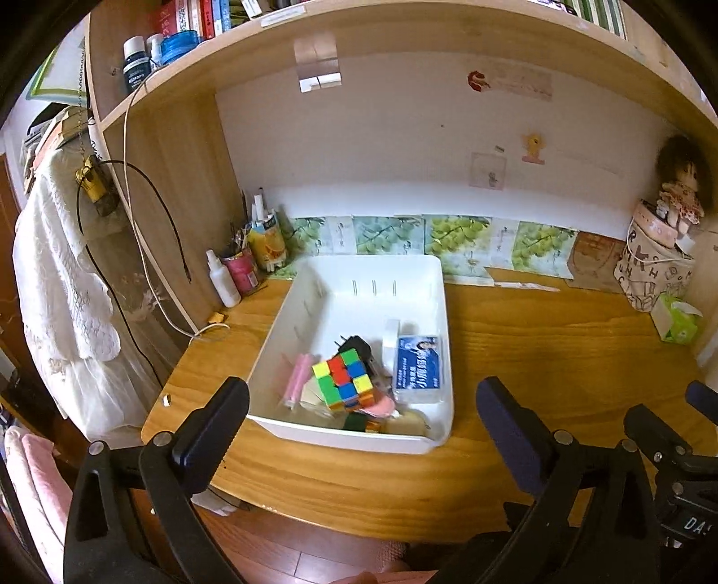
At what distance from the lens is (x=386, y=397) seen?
0.34 metres

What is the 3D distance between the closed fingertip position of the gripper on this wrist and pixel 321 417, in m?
0.25

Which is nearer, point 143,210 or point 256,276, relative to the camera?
point 143,210

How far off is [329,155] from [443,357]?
1.458 feet

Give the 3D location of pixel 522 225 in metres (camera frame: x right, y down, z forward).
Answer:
(0.355, -0.164, 0.511)

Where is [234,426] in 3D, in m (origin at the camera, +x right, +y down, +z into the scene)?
(-0.046, 0.046, 0.087)

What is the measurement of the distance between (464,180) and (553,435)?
52.9 centimetres

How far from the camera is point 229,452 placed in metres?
0.33

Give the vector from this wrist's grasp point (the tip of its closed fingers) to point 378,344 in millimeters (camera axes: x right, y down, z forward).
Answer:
(31, 38, 321)

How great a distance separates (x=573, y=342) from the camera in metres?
0.39

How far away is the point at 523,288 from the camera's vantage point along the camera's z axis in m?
0.51

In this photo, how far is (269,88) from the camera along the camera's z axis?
16.42 inches

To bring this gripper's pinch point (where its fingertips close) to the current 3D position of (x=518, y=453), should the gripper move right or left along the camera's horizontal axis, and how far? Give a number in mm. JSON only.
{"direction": "right", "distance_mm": 52}

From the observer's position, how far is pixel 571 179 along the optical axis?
1.331 feet

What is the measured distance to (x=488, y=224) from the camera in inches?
21.06

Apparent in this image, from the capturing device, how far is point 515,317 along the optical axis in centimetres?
45.4

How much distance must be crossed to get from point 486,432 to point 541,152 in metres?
0.51

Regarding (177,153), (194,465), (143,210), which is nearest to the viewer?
(194,465)

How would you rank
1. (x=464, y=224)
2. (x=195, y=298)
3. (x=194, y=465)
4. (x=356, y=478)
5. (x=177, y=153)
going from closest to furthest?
(x=194, y=465) → (x=356, y=478) → (x=177, y=153) → (x=195, y=298) → (x=464, y=224)

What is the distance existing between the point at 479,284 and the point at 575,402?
30.4 cm

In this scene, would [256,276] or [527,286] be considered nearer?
[527,286]

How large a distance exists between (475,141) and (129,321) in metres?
0.75

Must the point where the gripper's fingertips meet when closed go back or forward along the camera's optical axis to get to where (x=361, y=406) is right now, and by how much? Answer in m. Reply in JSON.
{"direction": "forward", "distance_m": 0.192}

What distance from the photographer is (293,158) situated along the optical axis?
527 millimetres

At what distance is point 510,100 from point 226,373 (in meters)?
0.72

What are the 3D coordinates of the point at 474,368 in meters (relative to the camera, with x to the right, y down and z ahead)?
(0.178, 0.104, 0.392)

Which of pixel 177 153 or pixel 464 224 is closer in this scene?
pixel 177 153
